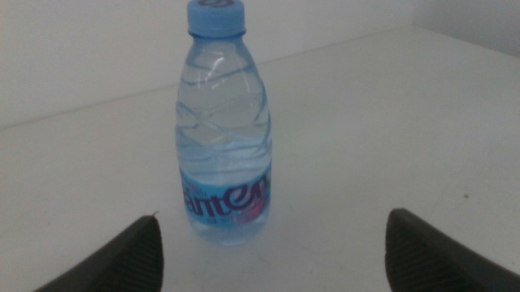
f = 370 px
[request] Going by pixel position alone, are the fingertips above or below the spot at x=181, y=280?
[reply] Above.
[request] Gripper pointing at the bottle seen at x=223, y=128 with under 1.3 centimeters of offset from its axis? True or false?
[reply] False.
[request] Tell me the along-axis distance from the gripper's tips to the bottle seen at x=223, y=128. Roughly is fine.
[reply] 4 inches.
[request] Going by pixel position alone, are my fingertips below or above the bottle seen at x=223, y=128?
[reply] Below.
